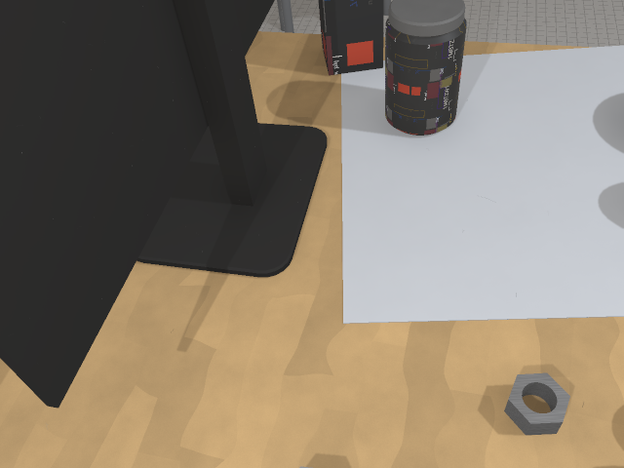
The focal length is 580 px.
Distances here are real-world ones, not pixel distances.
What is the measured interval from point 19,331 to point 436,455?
11.48 inches

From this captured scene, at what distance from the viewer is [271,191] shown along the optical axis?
0.60 meters

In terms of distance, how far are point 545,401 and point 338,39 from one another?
0.49 m

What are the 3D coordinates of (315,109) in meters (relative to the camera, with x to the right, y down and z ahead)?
(0.004, -0.153, 0.711)

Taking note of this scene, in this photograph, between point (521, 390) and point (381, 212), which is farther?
point (381, 212)

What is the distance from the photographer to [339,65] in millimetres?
747

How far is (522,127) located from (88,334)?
50.9cm

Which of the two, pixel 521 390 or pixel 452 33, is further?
pixel 452 33

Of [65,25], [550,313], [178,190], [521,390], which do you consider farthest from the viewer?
[178,190]

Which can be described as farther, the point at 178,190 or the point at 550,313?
the point at 178,190

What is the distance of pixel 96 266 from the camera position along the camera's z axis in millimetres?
374

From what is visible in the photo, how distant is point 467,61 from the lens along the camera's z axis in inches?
29.48

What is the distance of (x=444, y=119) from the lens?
2.105ft

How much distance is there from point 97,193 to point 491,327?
1.077ft

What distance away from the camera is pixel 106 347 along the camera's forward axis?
1.661 ft

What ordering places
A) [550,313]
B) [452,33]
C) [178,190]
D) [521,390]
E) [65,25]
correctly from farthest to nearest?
[178,190] > [452,33] > [550,313] > [521,390] > [65,25]

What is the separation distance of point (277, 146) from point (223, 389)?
0.29 meters

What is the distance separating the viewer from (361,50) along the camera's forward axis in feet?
2.41

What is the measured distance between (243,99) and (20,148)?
264 mm

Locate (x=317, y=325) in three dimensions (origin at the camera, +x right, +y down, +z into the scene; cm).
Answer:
(0.5, 7.9, 50.2)

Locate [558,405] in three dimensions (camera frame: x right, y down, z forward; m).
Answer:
(0.177, 0.123, 0.415)

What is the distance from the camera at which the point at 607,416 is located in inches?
16.78

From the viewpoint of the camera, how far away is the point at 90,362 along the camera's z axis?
0.50 metres
